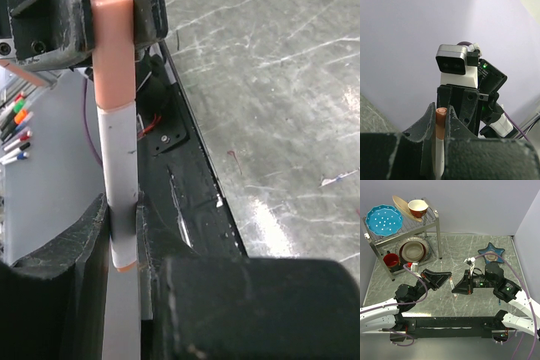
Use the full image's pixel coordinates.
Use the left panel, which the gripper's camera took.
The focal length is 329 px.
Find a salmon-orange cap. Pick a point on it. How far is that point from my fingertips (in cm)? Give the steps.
Where the fingertips would meet: pixel (123, 198), depth: about 14.9 cm
Salmon-orange cap: pixel (113, 43), depth: about 9.0 cm
Forward = object depth - fingertip depth = 9.0 - 14.9 = -5.9 cm
Right of the fingertips: about -0.1 cm
Down from the fingertips: about -5.0 cm
Straight-line distance = sqrt(forward^2 + right^2 + down^2) = sqrt((-5.9)^2 + (-0.1)^2 + (-5.0)^2) = 7.7 cm
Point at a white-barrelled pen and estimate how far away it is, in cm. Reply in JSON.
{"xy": [119, 155], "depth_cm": 11.9}
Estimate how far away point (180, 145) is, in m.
0.515
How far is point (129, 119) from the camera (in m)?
0.112
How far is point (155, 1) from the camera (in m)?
0.083
